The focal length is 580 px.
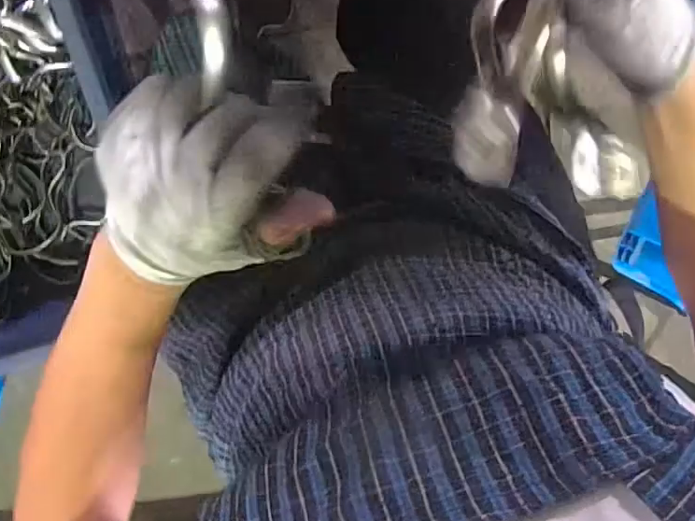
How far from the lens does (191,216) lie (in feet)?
0.701

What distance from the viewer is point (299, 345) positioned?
1.219 feet

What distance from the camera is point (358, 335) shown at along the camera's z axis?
1.145ft

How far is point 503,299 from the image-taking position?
36.7cm

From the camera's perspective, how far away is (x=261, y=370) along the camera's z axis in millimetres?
385

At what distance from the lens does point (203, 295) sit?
1.456ft

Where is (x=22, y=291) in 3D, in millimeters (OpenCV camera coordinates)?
(-370, 43, 577)

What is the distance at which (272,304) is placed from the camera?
1.392 ft

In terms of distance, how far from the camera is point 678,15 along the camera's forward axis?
19.5cm

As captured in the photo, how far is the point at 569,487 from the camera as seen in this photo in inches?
7.36
